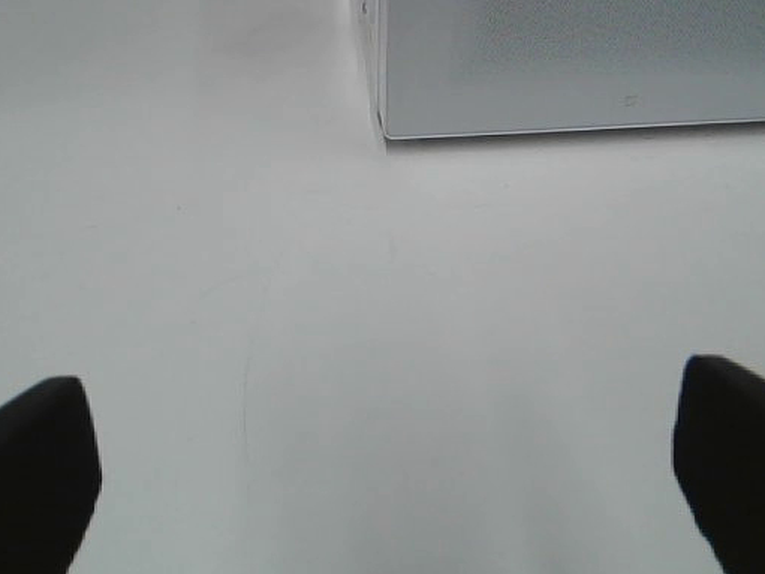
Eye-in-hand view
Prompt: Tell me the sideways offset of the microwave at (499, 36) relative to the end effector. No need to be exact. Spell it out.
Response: Right by eight centimetres

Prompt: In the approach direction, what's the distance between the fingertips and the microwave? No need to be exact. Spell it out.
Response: Forty centimetres

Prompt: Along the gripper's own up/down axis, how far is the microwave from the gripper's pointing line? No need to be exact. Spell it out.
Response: Up by four centimetres

